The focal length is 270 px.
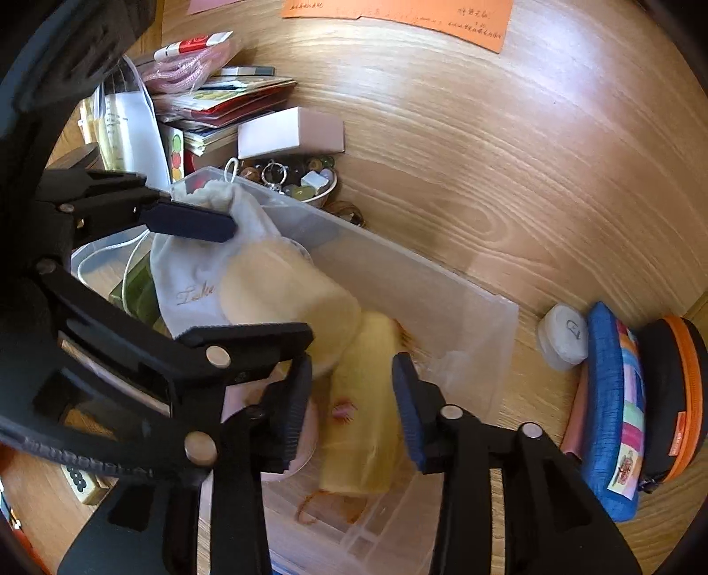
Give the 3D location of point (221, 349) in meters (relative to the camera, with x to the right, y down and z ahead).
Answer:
(-0.037, 0.016, 0.072)

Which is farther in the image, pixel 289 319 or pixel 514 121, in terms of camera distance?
pixel 514 121

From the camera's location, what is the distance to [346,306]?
14.0 cm

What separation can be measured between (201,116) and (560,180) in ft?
0.96

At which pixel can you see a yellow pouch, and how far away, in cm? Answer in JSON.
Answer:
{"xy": [363, 425], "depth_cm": 11.7}

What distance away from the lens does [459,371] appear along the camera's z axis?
0.538ft

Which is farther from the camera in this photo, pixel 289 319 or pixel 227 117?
pixel 227 117

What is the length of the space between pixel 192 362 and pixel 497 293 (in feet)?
0.90

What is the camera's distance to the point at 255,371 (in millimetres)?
80

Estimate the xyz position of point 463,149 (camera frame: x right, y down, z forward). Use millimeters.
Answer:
(94, -121, 190)

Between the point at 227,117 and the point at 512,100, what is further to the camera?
the point at 227,117

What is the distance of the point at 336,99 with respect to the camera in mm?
210

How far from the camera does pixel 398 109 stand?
0.635ft

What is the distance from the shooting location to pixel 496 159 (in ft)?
0.59

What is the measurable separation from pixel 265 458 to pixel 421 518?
0.417ft

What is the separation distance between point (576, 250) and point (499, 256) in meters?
0.08

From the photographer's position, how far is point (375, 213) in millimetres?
271

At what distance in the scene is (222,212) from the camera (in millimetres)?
145
